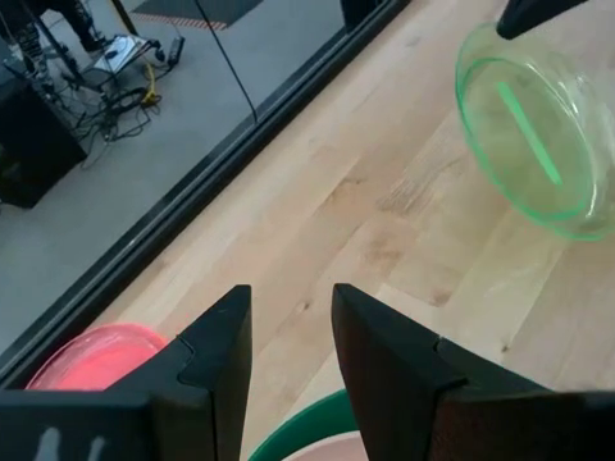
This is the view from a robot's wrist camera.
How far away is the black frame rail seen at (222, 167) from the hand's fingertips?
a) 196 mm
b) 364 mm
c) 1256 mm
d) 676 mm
b
